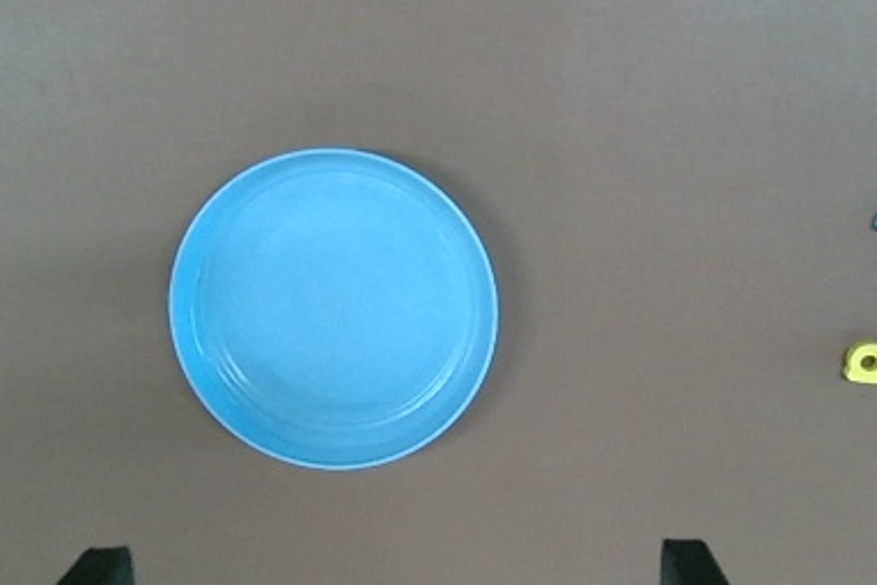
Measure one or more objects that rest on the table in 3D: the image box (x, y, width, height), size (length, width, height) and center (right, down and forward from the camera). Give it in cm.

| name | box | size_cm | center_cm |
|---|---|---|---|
| blue plate | [170, 149, 328, 321] | [19.5, 19.4, 2.0] | [-6.3, 1.1, 55.4] |

